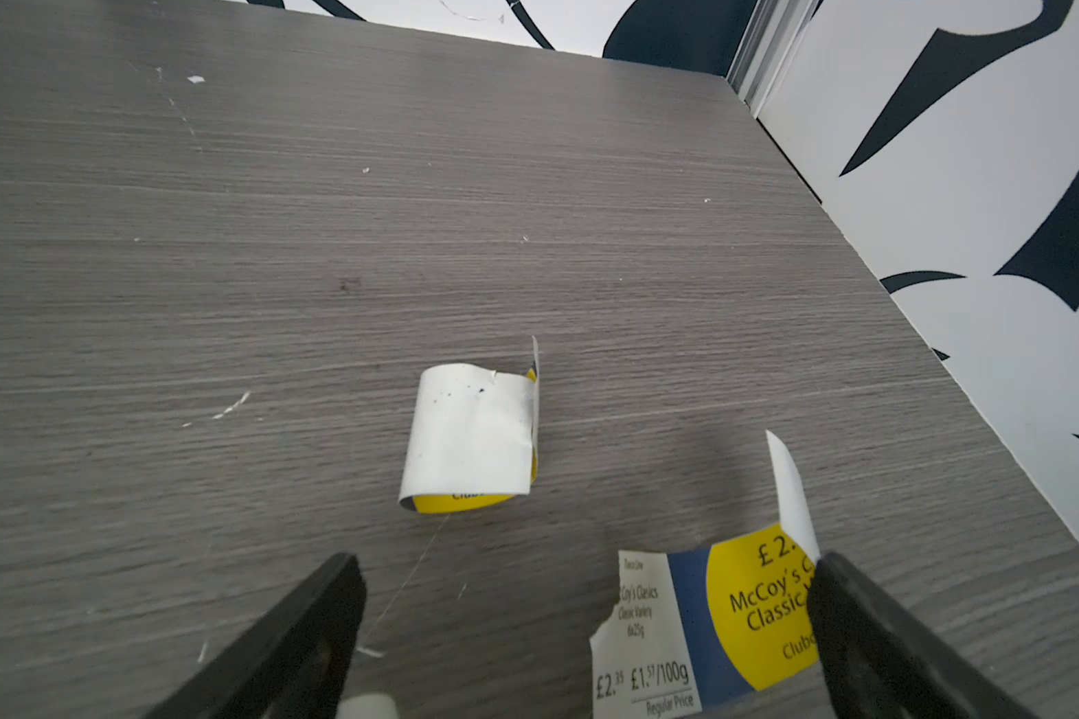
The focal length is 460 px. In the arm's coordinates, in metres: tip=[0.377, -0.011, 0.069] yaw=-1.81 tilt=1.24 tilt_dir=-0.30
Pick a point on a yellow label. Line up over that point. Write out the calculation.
Yellow label: at (758, 566)
Where the gripper would land: (562, 637)
Gap right in the image ≈ 0.062 m
Gap up in the image ≈ 0.019 m
Image right, in the arm's axes = (cos(yaw), sin(yaw)) = (cos(-1.81), sin(-1.81)) = (-0.237, -0.972)
Image up, in the arm's axes = (-sin(yaw), cos(yaw)) = (0.972, -0.237)
Move = gap right × image right + gap up × image up = 0.062 × (-0.237, -0.972) + 0.019 × (0.972, -0.237) = (0.004, -0.065) m
Goal = tip + move = (0.377, -0.011) + (0.004, -0.065) = (0.381, -0.076) m
Distance to move = √(0.004² + (-0.065)²) = 0.065 m
Lined up before moving (within 0.02 m)? 0.065 ≥ 0.02, so no
